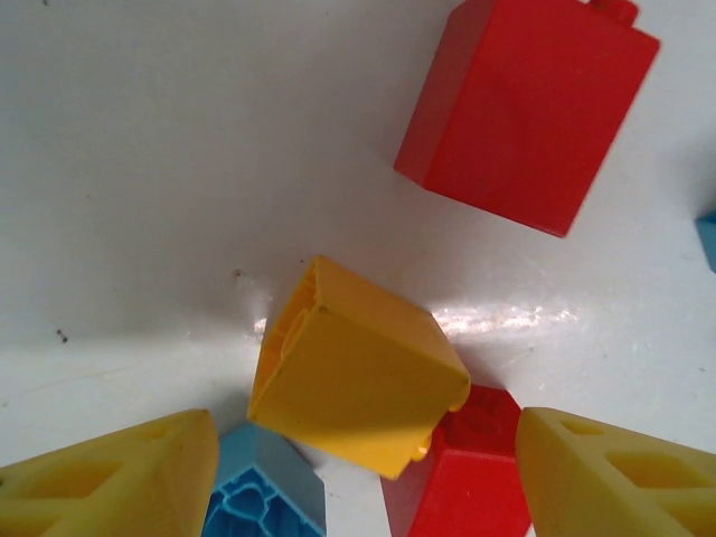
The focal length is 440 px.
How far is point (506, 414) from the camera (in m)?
0.122
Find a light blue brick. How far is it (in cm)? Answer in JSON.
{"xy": [262, 497], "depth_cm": 12.4}
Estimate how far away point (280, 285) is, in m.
0.117
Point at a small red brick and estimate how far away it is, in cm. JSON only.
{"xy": [465, 474], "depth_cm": 10.4}
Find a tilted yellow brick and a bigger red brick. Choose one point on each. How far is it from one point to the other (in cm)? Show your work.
Tilted yellow brick: at (354, 375), depth ≈ 9.1 cm
Bigger red brick: at (526, 112), depth ≈ 7.8 cm
Offset across the image ≈ 5.9 cm
Depth offset = 9.1 − 7.8 = 1.3 cm
Total distance = √(offset across the image² + depth offset²) = √(5.9² + 1.3²) = 6.0 cm
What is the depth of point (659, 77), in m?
0.109
